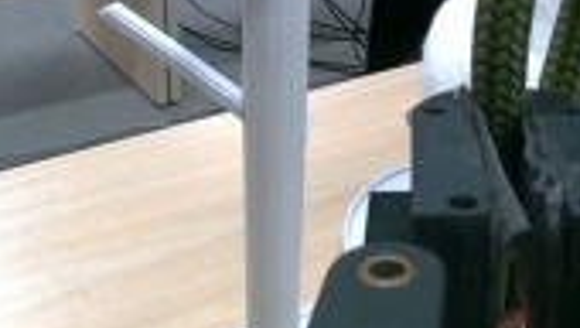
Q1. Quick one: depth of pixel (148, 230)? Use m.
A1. Approx. 0.409 m.

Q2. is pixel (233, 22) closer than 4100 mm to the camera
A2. Yes.

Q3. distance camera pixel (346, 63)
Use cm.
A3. Approx. 199.6 cm.

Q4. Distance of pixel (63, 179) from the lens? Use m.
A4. Approx. 0.449 m.

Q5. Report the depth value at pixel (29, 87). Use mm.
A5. Approx. 1916 mm.

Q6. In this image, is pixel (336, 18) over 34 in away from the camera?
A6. Yes.

